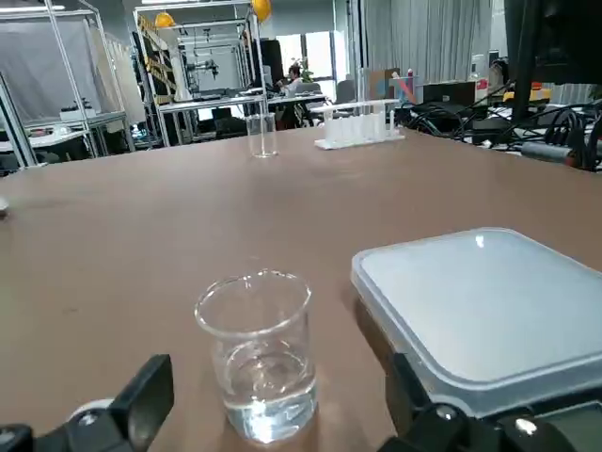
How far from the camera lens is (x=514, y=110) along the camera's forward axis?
3.351ft

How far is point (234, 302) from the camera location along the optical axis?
207 mm

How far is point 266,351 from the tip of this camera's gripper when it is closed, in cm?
1.6

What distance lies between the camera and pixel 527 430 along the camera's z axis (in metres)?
0.09

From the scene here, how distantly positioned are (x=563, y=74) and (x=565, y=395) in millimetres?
1094

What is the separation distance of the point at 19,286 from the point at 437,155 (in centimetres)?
70.8

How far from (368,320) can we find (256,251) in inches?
6.66

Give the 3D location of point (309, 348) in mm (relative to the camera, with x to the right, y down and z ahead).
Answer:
(5, 83, 248)

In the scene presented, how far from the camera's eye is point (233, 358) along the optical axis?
0.17 m

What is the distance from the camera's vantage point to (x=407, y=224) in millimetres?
428

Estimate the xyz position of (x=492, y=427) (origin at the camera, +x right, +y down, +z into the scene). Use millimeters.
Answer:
(51, 54, 98)

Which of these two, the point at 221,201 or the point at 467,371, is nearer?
the point at 467,371

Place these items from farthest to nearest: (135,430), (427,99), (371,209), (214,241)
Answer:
(427,99) > (371,209) > (214,241) > (135,430)

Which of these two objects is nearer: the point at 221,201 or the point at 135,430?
the point at 135,430

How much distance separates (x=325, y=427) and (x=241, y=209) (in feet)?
1.28

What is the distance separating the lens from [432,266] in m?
0.26

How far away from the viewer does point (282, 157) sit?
34.67 inches

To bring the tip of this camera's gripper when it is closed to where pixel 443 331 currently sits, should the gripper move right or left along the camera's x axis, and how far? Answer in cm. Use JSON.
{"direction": "right", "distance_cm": 8.5}

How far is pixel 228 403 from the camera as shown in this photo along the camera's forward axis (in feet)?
0.60

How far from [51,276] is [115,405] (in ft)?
1.18

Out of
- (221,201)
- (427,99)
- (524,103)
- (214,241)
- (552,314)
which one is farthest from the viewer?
(427,99)

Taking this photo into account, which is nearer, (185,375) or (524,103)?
(185,375)

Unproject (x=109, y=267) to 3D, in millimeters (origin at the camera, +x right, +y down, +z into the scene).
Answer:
(-212, 44, 398)

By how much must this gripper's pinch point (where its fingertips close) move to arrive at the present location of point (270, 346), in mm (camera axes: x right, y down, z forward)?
(-6, 0, 12)

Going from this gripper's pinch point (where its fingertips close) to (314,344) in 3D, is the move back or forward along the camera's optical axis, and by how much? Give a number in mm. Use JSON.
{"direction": "forward", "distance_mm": 95}

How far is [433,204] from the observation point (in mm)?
480

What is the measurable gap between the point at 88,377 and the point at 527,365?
26.2 centimetres
